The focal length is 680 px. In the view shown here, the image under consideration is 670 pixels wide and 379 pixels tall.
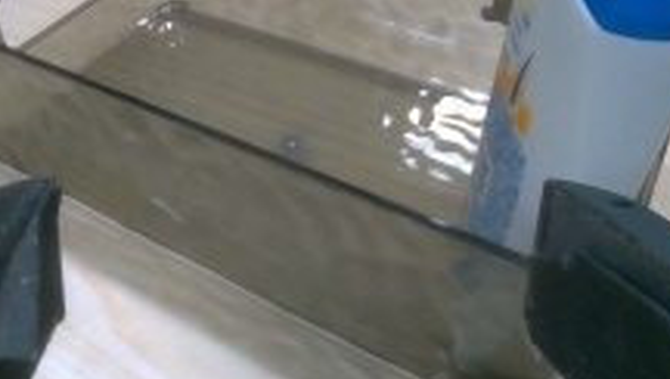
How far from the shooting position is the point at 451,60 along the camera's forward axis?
333mm

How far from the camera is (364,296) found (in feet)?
0.693

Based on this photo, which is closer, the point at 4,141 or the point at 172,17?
the point at 4,141

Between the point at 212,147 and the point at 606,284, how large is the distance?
13.3cm

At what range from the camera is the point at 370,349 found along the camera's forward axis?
231 mm

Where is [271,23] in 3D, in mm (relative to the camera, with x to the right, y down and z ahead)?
(-36, -91, 367)

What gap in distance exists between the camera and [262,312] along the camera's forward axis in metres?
0.245

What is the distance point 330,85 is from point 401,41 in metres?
0.040

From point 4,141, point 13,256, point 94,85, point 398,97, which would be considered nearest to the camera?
point 13,256

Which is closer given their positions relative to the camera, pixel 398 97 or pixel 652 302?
pixel 652 302

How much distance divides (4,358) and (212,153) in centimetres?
13.1

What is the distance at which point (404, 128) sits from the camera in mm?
318

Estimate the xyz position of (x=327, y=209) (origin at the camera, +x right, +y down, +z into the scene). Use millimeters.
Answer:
(-3, 6, 190)

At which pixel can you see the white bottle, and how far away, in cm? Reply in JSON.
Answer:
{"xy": [612, 32], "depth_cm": 13.1}

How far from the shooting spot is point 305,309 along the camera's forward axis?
23.5 cm

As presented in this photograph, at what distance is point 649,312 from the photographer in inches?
3.15

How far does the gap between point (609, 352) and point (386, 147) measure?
0.225m

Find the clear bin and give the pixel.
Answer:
(88, 91)

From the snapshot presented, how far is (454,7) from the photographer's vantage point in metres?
0.320
